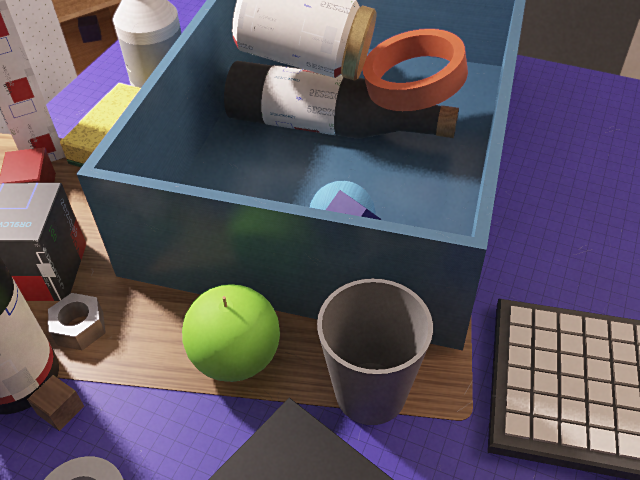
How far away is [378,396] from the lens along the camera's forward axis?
1.498 ft

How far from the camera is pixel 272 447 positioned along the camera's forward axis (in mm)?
459

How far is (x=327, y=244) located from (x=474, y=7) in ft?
1.299

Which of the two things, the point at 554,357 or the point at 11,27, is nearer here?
the point at 554,357

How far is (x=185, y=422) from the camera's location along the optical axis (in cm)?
50.7

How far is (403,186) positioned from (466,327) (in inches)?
7.40

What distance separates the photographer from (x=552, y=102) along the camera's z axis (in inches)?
29.54

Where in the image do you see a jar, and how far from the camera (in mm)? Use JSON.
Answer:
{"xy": [307, 33], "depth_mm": 598}

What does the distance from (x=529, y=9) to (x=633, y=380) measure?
4.216 feet

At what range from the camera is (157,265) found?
57.0cm

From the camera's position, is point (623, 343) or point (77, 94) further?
point (77, 94)

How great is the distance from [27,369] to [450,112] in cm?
43.3

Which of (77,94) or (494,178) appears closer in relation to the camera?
(494,178)

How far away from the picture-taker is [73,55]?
69.98 inches

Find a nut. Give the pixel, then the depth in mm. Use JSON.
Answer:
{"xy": [71, 312], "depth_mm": 564}

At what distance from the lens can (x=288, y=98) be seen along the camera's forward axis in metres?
0.681

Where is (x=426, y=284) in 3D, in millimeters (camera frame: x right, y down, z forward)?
(76, 32, 494)

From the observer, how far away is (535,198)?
653 millimetres

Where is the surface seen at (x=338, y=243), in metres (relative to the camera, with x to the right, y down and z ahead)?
(0.013, 0.002, 0.488)
